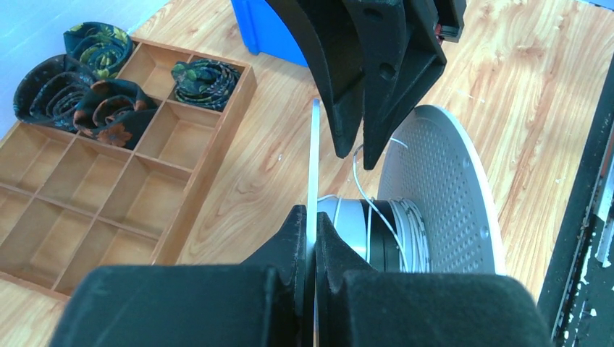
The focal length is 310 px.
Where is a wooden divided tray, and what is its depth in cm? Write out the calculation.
Pixel: (80, 187)
Opposite edges: (18, 122), (200, 205)
Apparent span = sqrt((200 - 18)^2 + (205 - 122)^2) = 200 px
Physical span: about 26.7 cm
Depth = focal length * physical span / apparent span = 310 * 26.7 / 200 = 41.4 cm
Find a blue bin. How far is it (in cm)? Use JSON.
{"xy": [265, 34], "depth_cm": 46.6}
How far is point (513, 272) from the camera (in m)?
0.363
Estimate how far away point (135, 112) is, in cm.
37.5
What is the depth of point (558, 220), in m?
0.387
